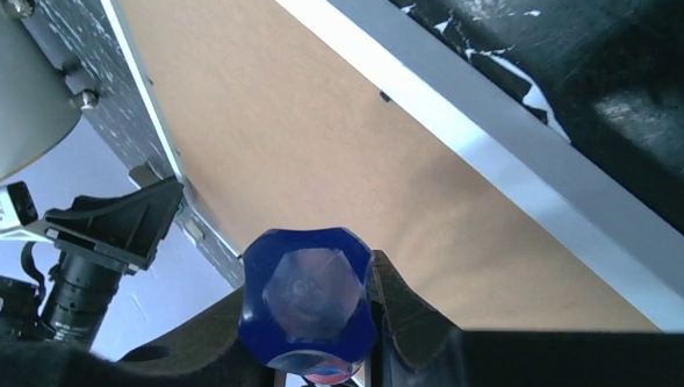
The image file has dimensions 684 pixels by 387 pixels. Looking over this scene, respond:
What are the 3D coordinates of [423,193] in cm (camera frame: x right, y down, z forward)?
(3.0, 0.0, 18.8)

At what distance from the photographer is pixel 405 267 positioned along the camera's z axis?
244 mm

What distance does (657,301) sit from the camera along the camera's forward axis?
0.121m

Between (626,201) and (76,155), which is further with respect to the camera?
(76,155)

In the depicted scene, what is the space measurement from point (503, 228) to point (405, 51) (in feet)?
0.217

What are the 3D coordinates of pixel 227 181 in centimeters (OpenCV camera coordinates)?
(-9.1, -0.9, 40.1)

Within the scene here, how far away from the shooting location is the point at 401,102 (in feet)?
0.491

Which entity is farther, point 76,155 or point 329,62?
point 76,155

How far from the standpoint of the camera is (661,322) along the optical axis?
125 millimetres

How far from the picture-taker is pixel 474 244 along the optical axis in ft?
0.604

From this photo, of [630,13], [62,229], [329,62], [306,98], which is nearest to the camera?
[630,13]

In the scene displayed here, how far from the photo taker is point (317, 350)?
3.46 inches

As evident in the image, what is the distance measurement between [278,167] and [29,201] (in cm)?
32.6

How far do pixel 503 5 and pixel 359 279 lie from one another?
7.2 cm

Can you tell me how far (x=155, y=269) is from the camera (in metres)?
0.941

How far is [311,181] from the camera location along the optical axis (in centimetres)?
26.2

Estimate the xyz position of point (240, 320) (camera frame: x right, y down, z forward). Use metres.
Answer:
(-0.018, 0.022, 0.088)

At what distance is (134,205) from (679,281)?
456mm

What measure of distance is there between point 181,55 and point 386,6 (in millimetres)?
176

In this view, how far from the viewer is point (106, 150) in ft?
3.162

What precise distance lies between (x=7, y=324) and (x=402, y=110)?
0.471 meters

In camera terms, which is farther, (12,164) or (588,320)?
(12,164)

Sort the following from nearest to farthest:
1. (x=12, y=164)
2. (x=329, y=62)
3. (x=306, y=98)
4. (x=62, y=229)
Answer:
(x=329, y=62) < (x=306, y=98) < (x=62, y=229) < (x=12, y=164)
